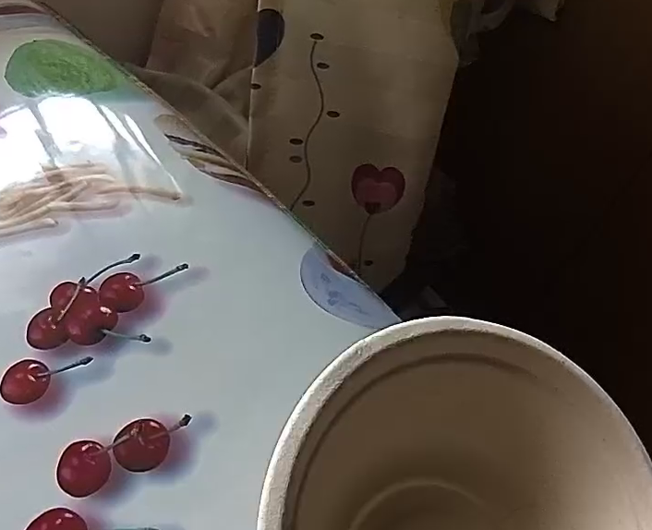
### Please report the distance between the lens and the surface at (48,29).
35.8 cm.

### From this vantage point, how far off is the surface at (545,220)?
82.0 cm.

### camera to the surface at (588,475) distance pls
15.6 cm.

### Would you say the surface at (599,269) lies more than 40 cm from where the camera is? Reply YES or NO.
YES.

